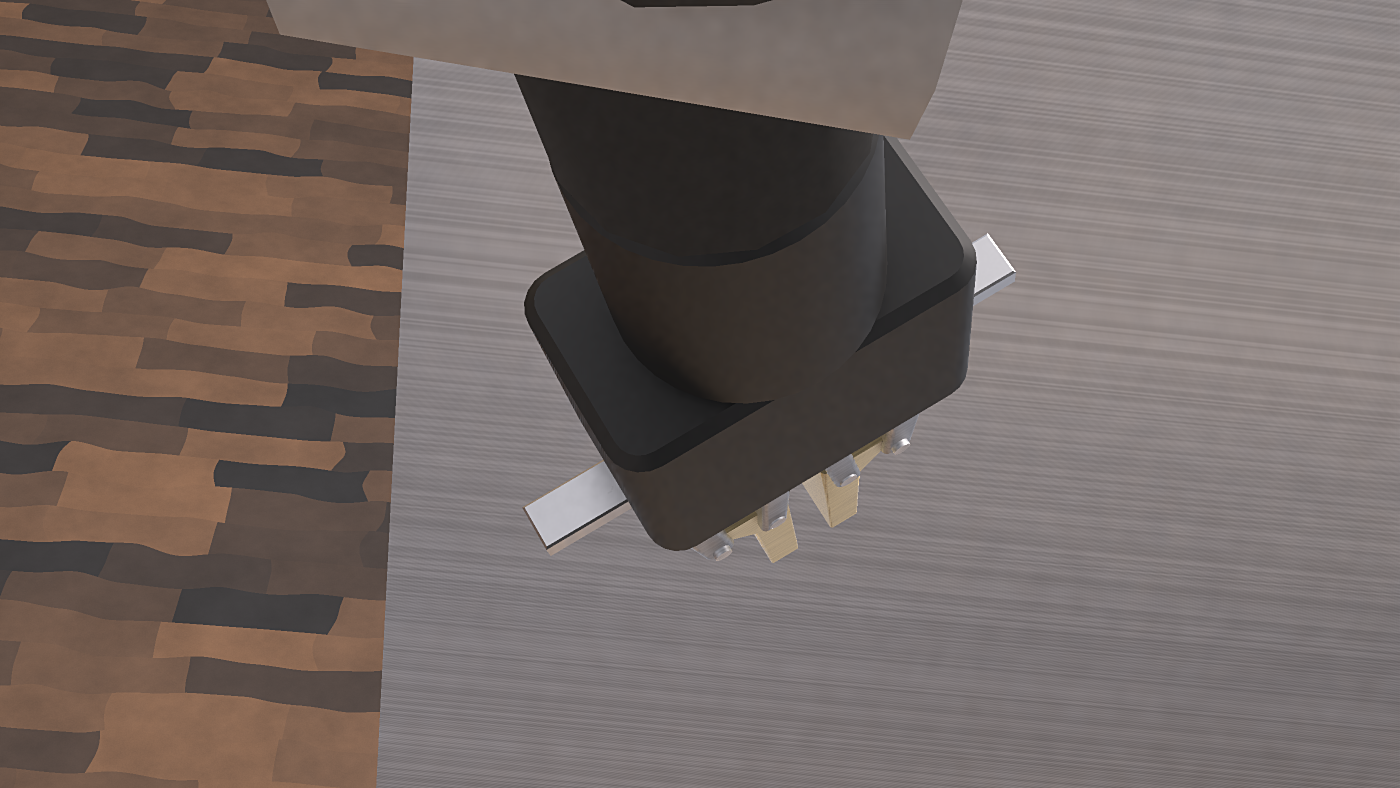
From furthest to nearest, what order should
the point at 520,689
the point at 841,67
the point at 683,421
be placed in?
the point at 520,689 > the point at 683,421 > the point at 841,67

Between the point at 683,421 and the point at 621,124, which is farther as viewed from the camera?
the point at 683,421

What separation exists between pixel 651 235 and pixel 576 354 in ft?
0.246

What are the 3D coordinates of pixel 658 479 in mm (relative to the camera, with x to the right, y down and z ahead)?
(-8, 16, 325)

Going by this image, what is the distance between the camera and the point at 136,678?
1557 mm

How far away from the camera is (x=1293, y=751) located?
0.841 metres

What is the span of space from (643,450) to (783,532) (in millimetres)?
135

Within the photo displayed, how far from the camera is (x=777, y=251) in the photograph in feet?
0.853

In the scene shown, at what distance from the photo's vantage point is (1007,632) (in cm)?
78.5

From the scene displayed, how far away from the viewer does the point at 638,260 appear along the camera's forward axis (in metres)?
0.265

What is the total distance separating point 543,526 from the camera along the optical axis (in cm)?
37.9

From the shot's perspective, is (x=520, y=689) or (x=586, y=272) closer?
(x=586, y=272)

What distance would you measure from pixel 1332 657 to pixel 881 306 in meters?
0.556

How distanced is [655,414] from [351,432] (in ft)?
5.145

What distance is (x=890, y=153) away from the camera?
1.093ft

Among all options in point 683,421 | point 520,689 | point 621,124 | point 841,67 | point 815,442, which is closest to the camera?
point 841,67

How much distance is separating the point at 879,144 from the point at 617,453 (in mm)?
83

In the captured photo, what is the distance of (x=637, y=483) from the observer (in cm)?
32.7

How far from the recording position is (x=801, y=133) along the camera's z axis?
0.233 m

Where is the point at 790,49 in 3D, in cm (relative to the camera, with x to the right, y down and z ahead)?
(0.9, -3.6, 18.5)

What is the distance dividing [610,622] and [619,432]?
46.4cm

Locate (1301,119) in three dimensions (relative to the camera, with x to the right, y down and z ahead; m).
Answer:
(0.211, -0.096, 0.626)

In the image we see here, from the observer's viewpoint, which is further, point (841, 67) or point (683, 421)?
point (683, 421)
